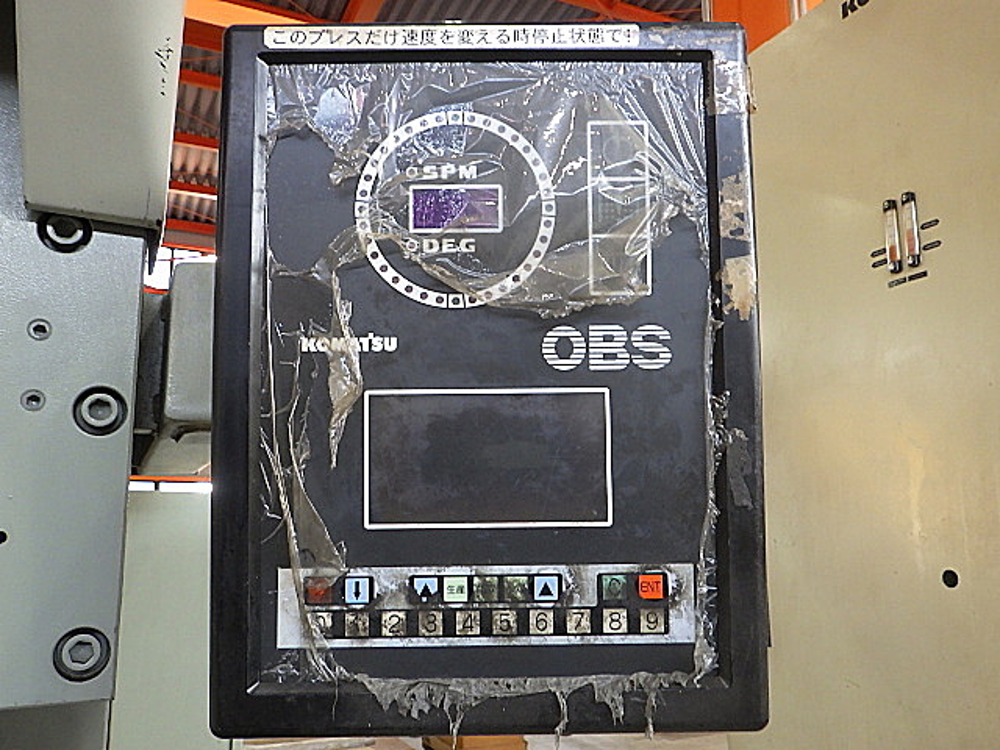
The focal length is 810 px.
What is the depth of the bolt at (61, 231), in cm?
60.7
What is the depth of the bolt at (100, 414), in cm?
60.4
